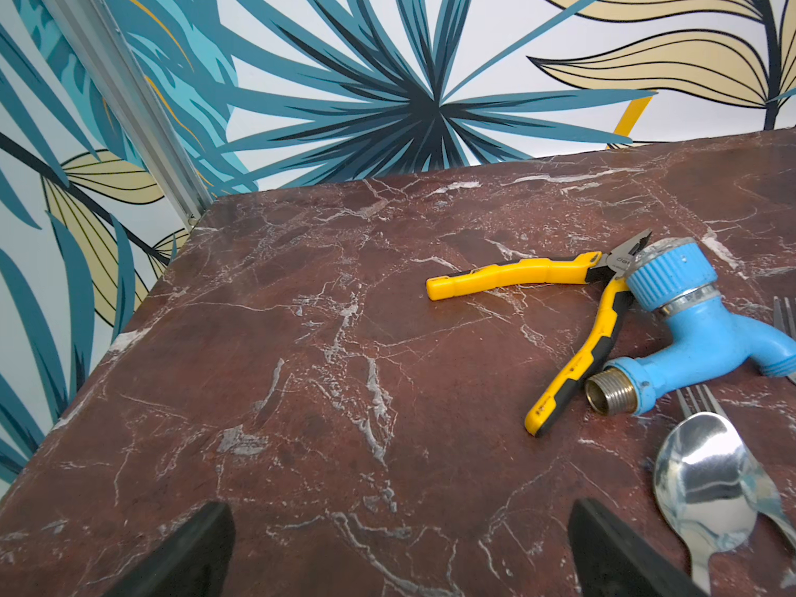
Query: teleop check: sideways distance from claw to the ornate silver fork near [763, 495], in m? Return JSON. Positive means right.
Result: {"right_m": 0.158}
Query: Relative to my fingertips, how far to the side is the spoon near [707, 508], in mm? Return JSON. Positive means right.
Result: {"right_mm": 131}
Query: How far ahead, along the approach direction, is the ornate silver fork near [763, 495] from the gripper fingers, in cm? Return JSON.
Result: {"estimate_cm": 4.1}
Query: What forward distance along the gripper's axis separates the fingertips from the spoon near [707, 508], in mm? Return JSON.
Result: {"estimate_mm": 36}
